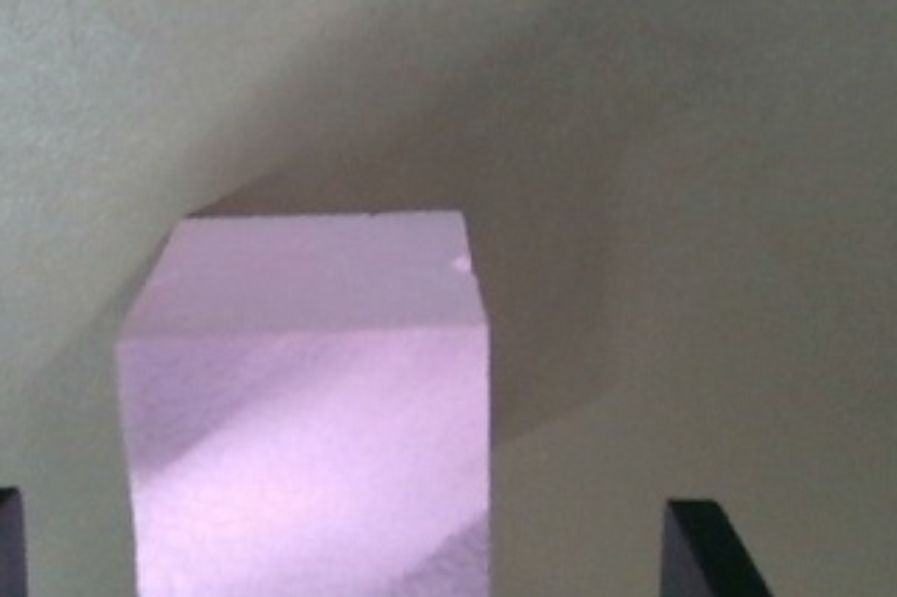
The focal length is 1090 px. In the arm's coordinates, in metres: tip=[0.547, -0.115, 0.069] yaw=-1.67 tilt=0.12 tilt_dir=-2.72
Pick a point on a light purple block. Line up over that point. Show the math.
Light purple block: at (301, 354)
Spot straight below the gripper: (344, 508)
Gap right in the image ≈ -0.007 m
Gap up in the image ≈ 0.026 m
Image right, in the arm's axes = (cos(yaw), sin(yaw)) = (cos(-1.67), sin(-1.67)) = (-0.099, -0.995)
Image up, in the arm's axes = (-sin(yaw), cos(yaw)) = (0.995, -0.099)
Move = gap right × image right + gap up × image up = -0.007 × (-0.099, -0.995) + 0.026 × (0.995, -0.099) = (0.027, 0.004) m
Goal = tip + move = (0.547, -0.115) + (0.027, 0.004) = (0.574, -0.111) m
Length of the move = √(0.027² + 0.004²) = 0.027 m
Lined up to begin with (within 0.02 m)? 0.027 ≥ 0.02, so no
